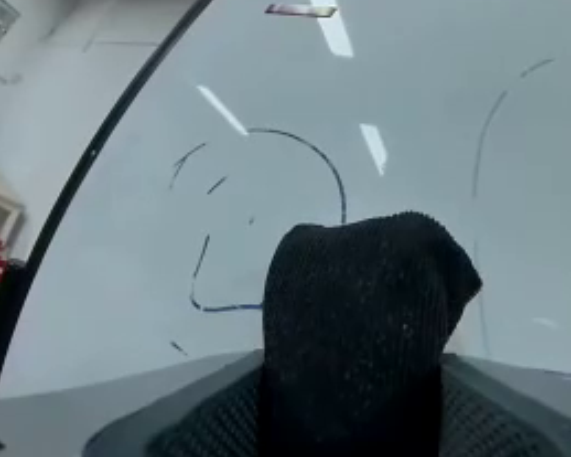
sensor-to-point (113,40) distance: 244 cm.
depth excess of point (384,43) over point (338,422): 9 cm.
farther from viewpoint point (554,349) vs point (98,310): Point (98,310).
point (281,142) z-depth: 18 cm.
